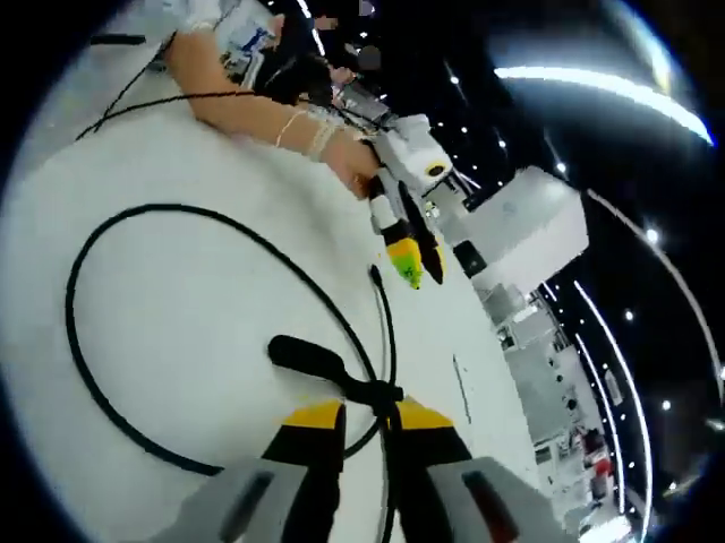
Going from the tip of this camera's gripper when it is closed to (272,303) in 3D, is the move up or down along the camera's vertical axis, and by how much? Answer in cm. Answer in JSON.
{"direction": "up", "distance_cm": 4.5}

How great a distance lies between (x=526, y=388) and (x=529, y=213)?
2.527m

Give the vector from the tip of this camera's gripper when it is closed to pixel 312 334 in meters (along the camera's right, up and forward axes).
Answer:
(-0.050, 0.022, 0.043)

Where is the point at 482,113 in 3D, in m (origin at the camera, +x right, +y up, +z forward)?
(2.083, 3.149, 3.026)

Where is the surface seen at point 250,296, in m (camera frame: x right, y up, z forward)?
(-0.076, -0.005, 0.147)

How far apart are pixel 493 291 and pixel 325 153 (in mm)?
2553

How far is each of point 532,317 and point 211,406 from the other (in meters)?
2.611

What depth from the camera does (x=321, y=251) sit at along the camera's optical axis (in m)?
0.247

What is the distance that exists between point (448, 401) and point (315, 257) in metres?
0.235

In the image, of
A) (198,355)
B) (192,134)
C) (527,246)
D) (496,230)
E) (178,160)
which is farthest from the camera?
(496,230)

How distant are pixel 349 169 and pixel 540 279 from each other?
367.2 cm

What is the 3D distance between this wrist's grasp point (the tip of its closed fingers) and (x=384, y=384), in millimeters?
59

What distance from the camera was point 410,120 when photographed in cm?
22.0

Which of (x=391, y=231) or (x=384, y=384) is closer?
(x=384, y=384)

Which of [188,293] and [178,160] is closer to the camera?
[188,293]

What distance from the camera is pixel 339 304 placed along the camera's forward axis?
0.713 feet

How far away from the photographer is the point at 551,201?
214.6 cm

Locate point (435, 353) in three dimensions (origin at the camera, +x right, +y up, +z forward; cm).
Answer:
(9.8, -8.9, 31.6)

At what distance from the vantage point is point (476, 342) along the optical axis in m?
0.543

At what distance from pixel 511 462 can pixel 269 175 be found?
661 millimetres

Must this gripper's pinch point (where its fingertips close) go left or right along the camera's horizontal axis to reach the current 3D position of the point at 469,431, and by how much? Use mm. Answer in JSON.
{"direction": "right", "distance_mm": 132}

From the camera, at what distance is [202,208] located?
0.146 meters

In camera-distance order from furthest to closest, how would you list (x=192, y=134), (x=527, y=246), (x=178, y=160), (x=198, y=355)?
(x=527, y=246) > (x=192, y=134) > (x=178, y=160) > (x=198, y=355)

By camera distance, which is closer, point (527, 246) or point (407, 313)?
point (407, 313)

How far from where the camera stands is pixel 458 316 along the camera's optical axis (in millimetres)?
534

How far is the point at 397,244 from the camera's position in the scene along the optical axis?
224 millimetres

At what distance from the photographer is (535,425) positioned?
61.8cm
